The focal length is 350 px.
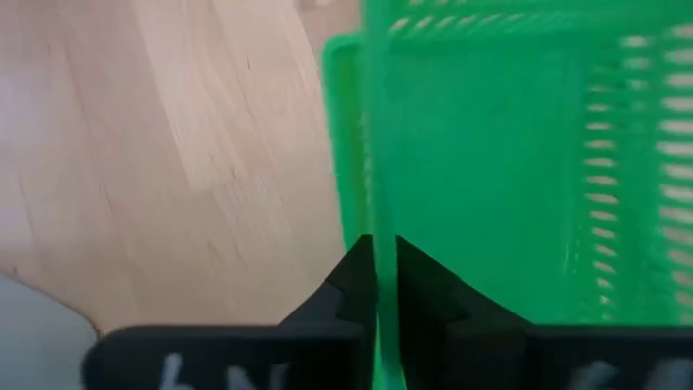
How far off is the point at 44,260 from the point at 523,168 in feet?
0.85

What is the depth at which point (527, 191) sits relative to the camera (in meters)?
0.16

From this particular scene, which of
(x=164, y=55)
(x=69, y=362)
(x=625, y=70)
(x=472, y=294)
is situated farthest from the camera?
(x=164, y=55)

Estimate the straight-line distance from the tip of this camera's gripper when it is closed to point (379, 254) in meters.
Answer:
0.02

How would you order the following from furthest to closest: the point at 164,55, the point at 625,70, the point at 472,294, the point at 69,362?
the point at 164,55, the point at 69,362, the point at 625,70, the point at 472,294

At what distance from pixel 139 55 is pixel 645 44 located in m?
0.27

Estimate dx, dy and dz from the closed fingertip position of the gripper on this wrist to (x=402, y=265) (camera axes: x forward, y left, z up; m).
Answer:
(-0.027, -0.003, 0.001)

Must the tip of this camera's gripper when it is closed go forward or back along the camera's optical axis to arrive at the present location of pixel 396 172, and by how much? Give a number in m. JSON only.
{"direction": "forward", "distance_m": 0.039}

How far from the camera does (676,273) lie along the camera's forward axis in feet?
0.48

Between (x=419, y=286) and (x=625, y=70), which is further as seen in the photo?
(x=625, y=70)

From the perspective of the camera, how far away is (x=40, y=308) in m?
0.19

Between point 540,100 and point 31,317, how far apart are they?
283mm

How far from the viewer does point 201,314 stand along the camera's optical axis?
0.18 meters

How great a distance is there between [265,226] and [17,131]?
170 mm

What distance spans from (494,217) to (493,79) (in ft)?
0.20

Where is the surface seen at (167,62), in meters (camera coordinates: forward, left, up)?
(0.212, 0.110, 0.080)

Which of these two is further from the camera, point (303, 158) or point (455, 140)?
point (303, 158)

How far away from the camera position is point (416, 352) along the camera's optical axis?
0.07m

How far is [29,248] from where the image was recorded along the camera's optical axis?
0.20 metres

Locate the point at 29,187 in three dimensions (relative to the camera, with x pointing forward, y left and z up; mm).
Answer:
(203, 186, 3)

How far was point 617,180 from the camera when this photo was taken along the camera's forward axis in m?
0.16

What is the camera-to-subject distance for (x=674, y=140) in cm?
14.6

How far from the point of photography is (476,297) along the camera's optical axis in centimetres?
6.6

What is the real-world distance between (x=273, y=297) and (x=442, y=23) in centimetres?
15.0

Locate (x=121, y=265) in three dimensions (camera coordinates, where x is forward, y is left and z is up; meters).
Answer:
(0.188, 0.122, -0.040)

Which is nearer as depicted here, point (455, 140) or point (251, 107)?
point (455, 140)

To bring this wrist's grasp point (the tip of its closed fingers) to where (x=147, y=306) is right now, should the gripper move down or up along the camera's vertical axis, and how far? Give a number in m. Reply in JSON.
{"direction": "down", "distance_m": 0.042}
